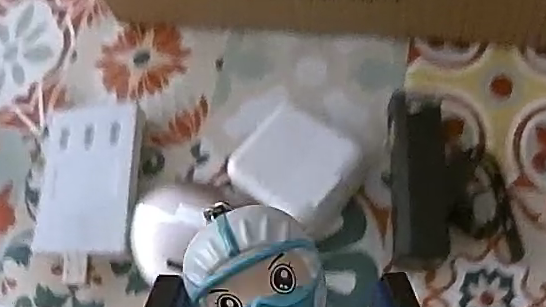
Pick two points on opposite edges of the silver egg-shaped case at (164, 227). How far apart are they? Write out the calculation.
Real size ≈ 4.1 cm
Edge pixels: (140, 270), (189, 184)
Apparent size = √((189 − 140)² + (270 − 184)²) = 99 px
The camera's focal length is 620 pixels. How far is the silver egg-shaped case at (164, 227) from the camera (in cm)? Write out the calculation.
Distance from the camera = focal length × real size ÷ apparent size = 620 × 4.1 ÷ 99 = 25.7 cm
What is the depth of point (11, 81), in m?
0.331
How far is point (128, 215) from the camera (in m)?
0.264
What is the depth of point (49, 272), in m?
0.274
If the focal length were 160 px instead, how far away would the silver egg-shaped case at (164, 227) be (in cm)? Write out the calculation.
Distance from the camera = focal length × real size ÷ apparent size = 160 × 4.1 ÷ 99 = 6.6 cm
